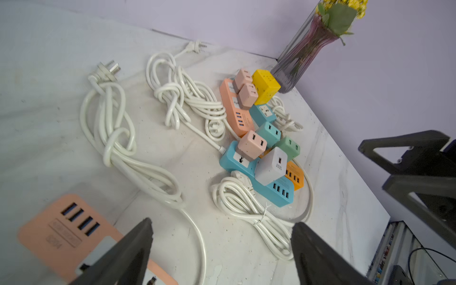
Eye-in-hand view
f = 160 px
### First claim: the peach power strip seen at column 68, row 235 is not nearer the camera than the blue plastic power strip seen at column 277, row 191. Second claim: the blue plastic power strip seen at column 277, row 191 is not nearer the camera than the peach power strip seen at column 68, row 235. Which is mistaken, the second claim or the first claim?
The first claim

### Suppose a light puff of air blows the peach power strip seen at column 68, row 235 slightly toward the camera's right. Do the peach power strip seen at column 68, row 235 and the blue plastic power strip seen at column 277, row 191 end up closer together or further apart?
Closer together

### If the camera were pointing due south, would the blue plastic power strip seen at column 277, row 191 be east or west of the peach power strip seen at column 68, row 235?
West

